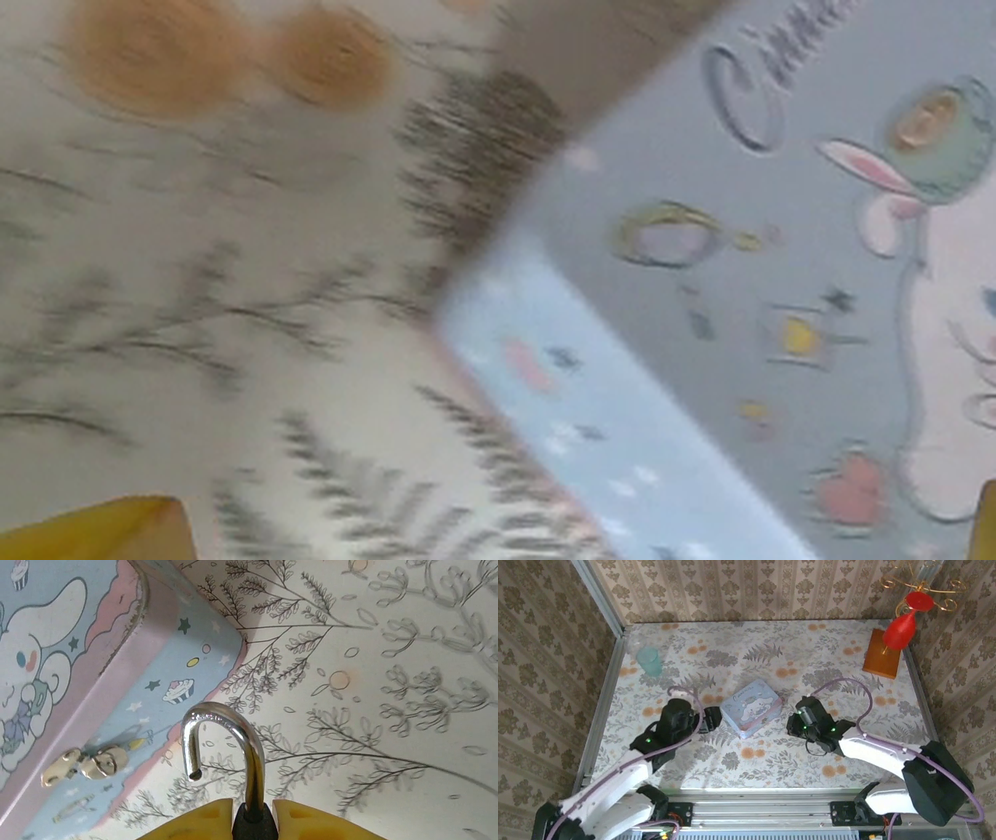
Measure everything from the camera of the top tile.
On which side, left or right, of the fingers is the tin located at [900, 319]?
right
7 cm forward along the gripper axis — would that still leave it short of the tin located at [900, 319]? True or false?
true
